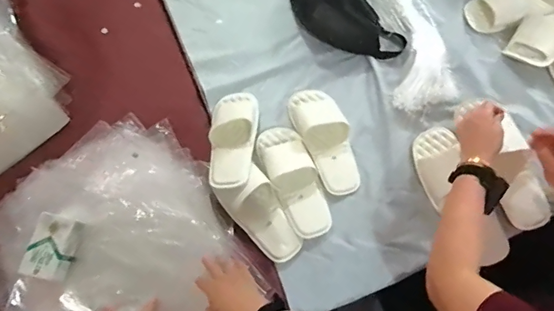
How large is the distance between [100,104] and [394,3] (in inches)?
26.84

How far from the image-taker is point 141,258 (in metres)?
0.704

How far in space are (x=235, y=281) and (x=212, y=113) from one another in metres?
0.369

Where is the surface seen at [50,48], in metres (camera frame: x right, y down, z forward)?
(-0.484, -0.229, 0.871)

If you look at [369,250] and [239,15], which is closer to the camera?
[369,250]

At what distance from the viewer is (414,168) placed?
0.796 m

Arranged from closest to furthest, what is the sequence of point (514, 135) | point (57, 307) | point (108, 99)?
point (57, 307) → point (514, 135) → point (108, 99)

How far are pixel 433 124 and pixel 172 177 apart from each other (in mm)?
532

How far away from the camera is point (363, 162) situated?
0.807 meters

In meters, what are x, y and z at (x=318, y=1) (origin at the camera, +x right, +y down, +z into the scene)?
(0.093, -0.343, 0.908)

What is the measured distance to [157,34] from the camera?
0.909m

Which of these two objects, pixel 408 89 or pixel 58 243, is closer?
pixel 58 243

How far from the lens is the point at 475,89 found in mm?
856

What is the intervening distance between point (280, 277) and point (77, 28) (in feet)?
2.250

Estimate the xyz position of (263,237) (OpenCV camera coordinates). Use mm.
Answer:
(-25, 151, 755)

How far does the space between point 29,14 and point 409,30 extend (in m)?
0.830

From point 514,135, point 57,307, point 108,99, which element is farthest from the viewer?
point 108,99

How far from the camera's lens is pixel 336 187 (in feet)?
2.582

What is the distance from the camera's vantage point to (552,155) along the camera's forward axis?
69.9 centimetres

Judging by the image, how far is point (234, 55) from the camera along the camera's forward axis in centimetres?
90.9

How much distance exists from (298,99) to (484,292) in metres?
0.482

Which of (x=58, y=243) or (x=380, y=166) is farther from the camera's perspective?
(x=380, y=166)

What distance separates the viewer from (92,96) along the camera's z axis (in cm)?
85.0
